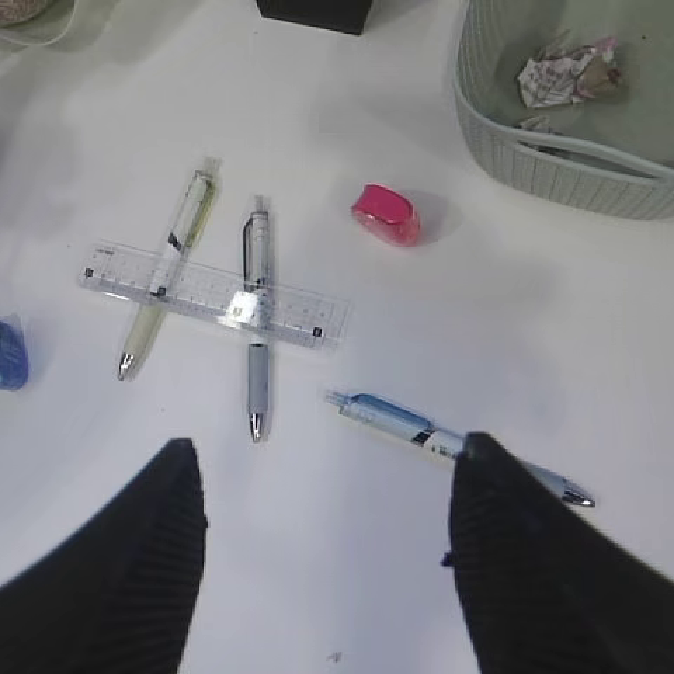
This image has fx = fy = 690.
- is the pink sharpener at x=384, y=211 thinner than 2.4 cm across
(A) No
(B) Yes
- A
